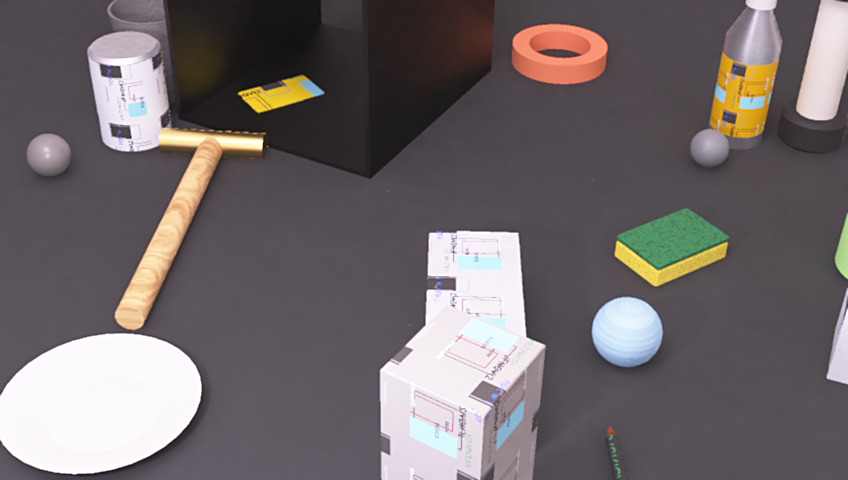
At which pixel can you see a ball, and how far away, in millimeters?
(709, 148), 1155 millimeters

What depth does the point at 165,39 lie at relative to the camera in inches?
48.15

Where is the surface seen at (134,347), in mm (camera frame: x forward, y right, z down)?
(912, -237, 88)

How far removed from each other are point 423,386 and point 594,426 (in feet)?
1.000

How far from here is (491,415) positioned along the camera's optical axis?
59.0cm

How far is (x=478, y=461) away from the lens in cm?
60.2

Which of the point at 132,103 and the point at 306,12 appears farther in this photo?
the point at 306,12

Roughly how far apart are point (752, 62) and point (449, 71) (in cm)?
32.6

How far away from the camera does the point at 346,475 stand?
32.30 inches

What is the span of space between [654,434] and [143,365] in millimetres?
410

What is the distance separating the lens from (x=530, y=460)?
2.218 feet

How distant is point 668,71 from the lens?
1.362 metres

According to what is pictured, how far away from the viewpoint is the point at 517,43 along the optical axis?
1365mm

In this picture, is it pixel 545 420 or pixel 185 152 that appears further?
pixel 185 152

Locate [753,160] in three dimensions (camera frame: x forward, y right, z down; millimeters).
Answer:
(1193, 353, -85)

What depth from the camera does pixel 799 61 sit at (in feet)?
4.557

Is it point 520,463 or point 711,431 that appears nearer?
point 520,463

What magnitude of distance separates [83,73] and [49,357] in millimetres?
541
